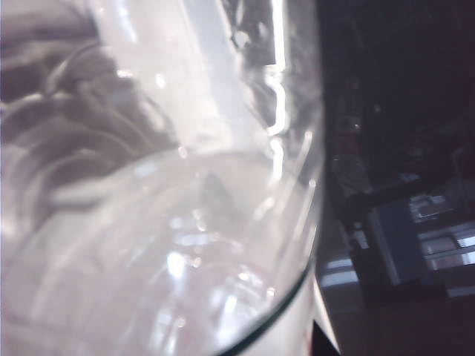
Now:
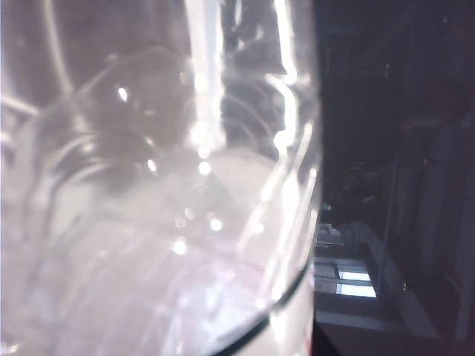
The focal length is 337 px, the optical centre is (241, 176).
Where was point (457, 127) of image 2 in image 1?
out of view
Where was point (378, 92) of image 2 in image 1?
[407, 43]
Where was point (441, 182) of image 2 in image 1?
out of view
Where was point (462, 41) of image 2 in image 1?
out of view
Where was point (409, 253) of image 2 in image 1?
out of view
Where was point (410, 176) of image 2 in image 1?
out of view
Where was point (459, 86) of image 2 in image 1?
out of view
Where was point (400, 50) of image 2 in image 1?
out of view
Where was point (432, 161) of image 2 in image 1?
out of view
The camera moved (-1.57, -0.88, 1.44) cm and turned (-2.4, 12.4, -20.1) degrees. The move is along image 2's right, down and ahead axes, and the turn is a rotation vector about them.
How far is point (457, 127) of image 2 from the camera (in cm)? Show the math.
In image 1: out of view, so can't triangulate
Depth ≈ 39.9 cm
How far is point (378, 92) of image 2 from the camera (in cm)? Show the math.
In image 1: (407, 43)
Lens distortion: small
Without the rotation = (407, 43) rotated by (2.4, -12.4, 20.1) degrees = (361, 88)
Parallax in x = 361 − 378 = -17 px
Pixels from centre = 361 − 241 = 120 px
Depth = (focal length × move right − pixels from centre × move ahead) / parallax = (337 × (-1.57) − 120 × 1.44) / (-17) = (-529.09 − 172.8) / (-17) = -701.89 / (-17) = 41.3 cm
